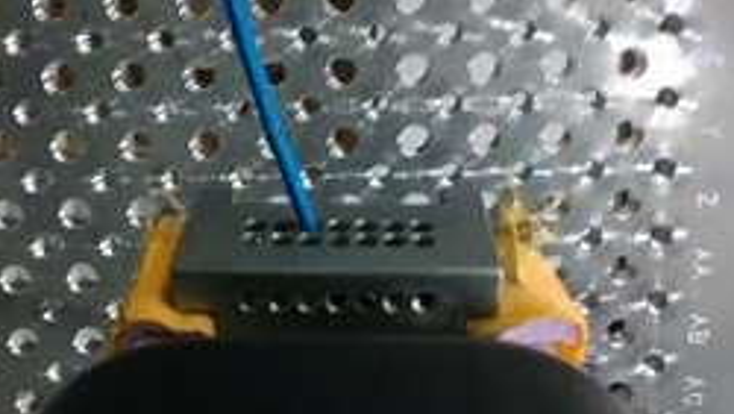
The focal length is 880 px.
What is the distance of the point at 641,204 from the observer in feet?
0.858

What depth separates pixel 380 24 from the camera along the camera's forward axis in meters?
0.249

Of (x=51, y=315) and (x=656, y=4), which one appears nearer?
(x=656, y=4)

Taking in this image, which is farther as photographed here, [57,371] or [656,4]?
[57,371]

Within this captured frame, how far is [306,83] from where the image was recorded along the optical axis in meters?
0.253

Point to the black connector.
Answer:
(333,259)

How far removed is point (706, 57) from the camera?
25.2 centimetres

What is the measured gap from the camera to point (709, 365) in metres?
0.274

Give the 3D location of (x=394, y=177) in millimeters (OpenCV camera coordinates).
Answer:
(8, -9, 260)

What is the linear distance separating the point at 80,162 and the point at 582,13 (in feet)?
0.496

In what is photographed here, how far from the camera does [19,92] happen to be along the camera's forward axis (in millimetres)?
253

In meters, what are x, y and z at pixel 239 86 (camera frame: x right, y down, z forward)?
(-0.037, -0.035, 0.253)

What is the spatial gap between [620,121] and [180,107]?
0.418ft

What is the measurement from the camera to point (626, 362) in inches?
10.75

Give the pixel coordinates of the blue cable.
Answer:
[248,54]

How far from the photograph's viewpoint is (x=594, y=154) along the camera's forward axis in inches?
10.14

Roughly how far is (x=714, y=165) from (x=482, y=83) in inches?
2.82

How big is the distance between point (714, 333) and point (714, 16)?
9.4 cm
